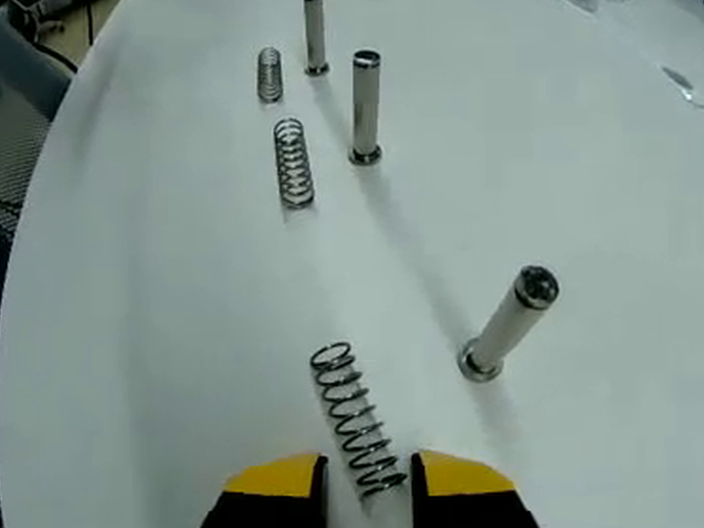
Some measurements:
**Question:** Say the depth of the surface at [678, 232]. Use m. Just the number.
**Answer:** 0.171

**Question:** Need depth of the surface at [686, 327] from the camera. Use m. Just the number.
**Answer:** 0.139

**Question:** ok so the surface at [201, 183] and the surface at [361, 415], which one is further away from the camera in this shot
**Answer:** surface at [201, 183]

